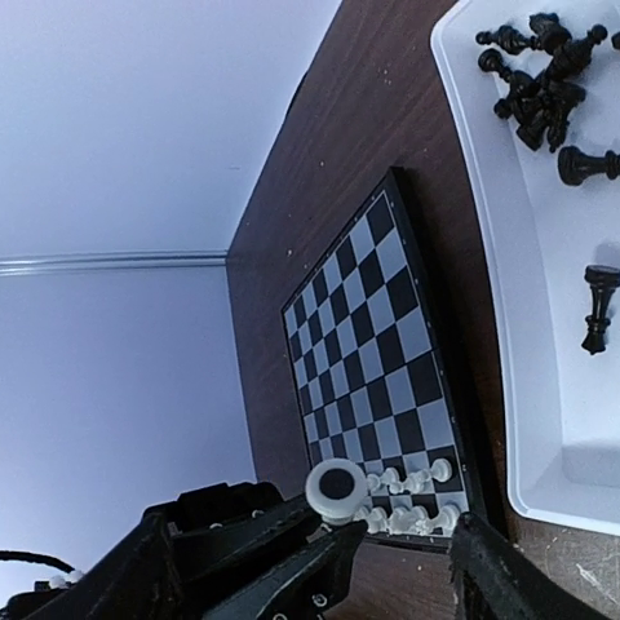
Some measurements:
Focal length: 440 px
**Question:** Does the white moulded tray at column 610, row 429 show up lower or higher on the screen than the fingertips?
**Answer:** higher

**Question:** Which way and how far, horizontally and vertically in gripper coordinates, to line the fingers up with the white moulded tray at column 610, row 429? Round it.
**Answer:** 14 centimeters to the right and 3 centimeters down

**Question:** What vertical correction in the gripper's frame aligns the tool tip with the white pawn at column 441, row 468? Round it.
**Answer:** 11 centimeters down

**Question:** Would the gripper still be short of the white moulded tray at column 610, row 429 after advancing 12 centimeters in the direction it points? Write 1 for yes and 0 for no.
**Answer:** 0

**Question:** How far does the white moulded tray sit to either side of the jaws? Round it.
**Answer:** 14 centimeters to the right

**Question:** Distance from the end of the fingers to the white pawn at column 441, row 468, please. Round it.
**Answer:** around 20 centimeters

